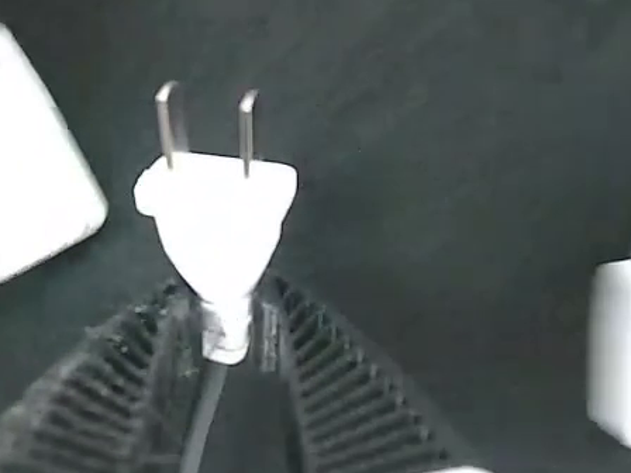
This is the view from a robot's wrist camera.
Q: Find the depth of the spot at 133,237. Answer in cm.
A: around 16.0 cm
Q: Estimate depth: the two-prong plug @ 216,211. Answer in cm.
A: around 11.0 cm
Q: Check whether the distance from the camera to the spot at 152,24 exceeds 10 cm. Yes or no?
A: yes
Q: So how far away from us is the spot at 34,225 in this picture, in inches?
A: around 5.5 in
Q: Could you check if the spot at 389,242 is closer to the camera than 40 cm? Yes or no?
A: yes
